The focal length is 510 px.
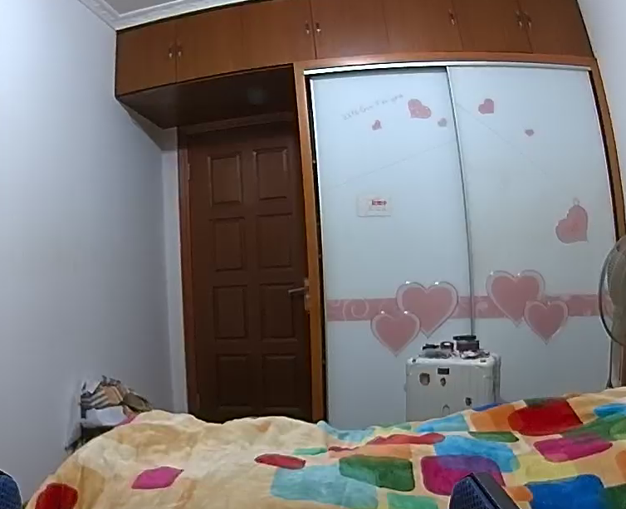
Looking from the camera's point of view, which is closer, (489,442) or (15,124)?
(489,442)

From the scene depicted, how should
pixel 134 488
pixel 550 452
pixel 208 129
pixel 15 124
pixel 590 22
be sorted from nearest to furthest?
pixel 134 488 < pixel 550 452 < pixel 15 124 < pixel 590 22 < pixel 208 129

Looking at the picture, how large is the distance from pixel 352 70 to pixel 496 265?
1155 millimetres

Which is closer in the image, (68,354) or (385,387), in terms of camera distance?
(68,354)

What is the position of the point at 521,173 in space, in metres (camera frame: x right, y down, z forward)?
(0.994, -0.404, 2.285)

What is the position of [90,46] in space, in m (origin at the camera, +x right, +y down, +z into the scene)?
(-1.104, -1.134, 2.356)

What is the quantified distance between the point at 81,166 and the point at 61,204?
27.2 centimetres

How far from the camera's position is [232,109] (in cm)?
300.6

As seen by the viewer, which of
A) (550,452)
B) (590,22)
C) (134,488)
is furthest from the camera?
(590,22)

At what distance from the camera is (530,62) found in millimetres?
2298

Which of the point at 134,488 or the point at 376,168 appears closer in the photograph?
the point at 134,488

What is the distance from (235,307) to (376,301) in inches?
41.35

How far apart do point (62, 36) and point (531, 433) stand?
8.034 feet

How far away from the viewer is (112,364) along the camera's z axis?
7.773 feet

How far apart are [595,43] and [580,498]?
2.318m

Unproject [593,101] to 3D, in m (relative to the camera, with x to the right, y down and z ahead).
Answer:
(1.428, -0.811, 2.246)

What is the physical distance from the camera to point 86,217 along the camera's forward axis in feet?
7.434

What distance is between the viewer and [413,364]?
198.5cm

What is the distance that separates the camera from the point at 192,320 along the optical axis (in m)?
3.109

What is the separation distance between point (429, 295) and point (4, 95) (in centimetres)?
200.2

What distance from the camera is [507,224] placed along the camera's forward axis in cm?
227.9

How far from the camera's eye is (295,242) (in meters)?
3.037

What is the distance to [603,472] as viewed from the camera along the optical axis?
80.8 centimetres
